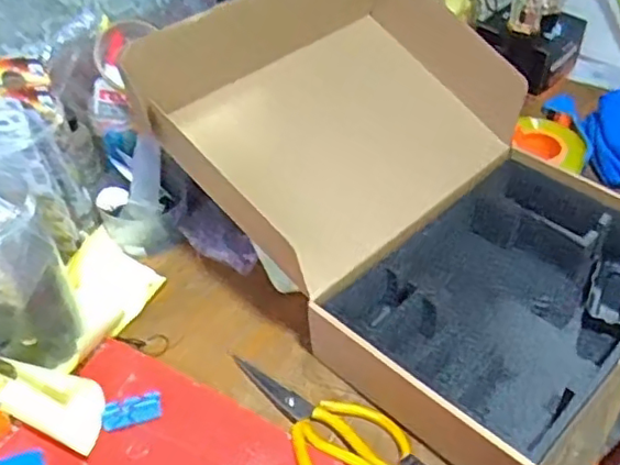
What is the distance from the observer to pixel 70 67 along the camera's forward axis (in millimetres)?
776

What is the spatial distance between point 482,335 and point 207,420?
0.928 feet

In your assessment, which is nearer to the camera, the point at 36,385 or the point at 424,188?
the point at 36,385

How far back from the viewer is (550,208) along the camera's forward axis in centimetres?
73.0

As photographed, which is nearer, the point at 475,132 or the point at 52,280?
the point at 52,280

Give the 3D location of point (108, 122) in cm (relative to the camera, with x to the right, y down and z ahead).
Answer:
(-22.8, -12.5, 79.2)

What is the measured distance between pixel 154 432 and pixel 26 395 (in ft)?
0.40

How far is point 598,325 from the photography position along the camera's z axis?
0.64 metres

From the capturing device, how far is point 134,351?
0.67 meters

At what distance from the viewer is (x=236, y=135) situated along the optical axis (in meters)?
0.70

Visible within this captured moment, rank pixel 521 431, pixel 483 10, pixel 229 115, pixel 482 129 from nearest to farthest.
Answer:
1. pixel 521 431
2. pixel 229 115
3. pixel 482 129
4. pixel 483 10

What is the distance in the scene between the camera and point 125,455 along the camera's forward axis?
1.941ft

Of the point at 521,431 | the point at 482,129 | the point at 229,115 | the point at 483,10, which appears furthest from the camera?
the point at 483,10

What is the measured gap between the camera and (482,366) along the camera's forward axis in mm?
618

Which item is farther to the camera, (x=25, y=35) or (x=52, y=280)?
(x=25, y=35)

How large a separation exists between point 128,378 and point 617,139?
68.2 cm

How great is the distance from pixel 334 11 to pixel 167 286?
403mm

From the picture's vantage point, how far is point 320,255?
0.68 m

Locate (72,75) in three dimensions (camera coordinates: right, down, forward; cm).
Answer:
(-26.4, -17.6, 78.5)

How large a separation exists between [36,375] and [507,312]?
18.25 inches

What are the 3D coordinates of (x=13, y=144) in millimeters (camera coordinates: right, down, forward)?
(-270, -79, 646)

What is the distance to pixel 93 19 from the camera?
76.9cm

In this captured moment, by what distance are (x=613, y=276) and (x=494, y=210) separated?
15.5cm
